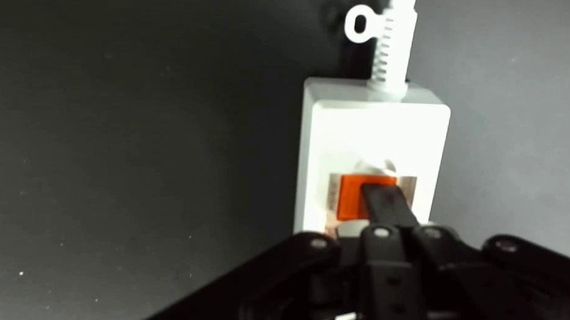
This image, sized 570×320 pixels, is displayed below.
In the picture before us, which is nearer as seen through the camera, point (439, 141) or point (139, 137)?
point (439, 141)

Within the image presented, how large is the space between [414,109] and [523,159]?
3.26 inches

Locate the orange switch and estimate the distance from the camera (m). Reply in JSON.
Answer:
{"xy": [351, 200], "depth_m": 0.171}

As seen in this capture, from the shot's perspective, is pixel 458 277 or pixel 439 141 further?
pixel 439 141

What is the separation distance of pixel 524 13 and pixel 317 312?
0.485 feet

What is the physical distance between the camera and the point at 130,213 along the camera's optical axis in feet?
0.683

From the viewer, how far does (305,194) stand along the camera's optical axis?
170mm

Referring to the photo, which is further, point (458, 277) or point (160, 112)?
point (160, 112)

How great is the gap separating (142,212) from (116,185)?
17 millimetres

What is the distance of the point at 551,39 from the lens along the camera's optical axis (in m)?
0.187

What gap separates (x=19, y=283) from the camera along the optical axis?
0.720ft

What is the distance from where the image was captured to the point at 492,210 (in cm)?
21.8

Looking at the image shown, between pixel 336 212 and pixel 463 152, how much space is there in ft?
0.242

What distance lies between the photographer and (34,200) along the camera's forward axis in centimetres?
20.4

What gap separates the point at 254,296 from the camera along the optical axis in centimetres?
9.7

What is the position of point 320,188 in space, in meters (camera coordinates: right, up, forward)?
(0.013, -0.011, 0.169)

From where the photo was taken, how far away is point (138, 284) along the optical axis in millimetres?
223

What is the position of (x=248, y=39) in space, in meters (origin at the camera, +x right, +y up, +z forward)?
(-0.014, 0.048, 0.181)
